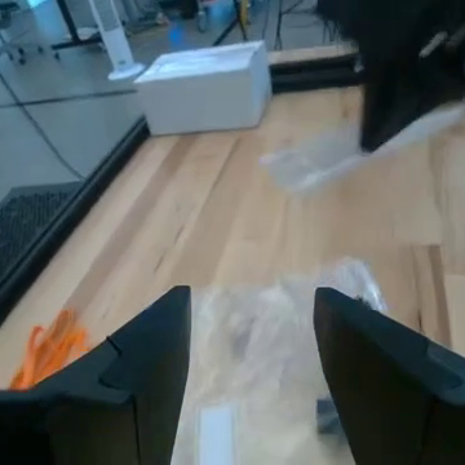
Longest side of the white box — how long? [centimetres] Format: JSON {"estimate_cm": 17.9}
